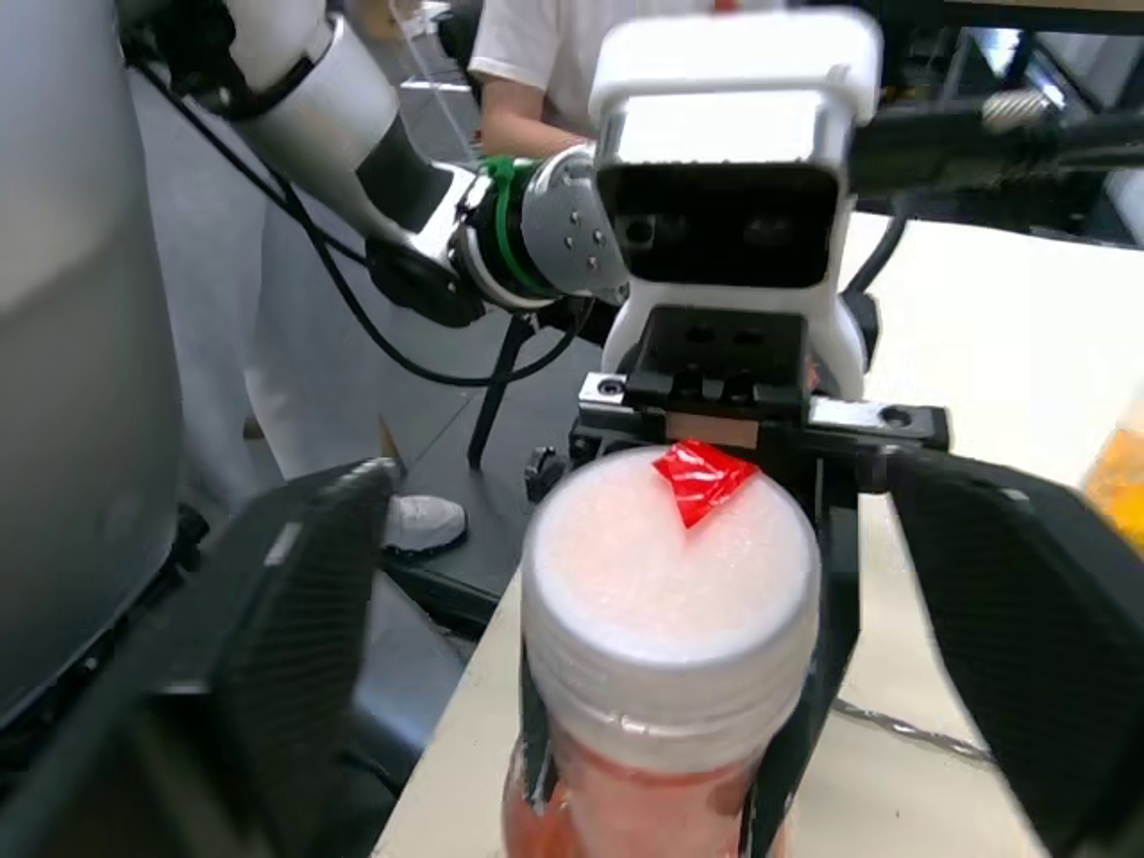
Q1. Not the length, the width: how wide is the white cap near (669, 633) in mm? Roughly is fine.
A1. Approximately 35 millimeters

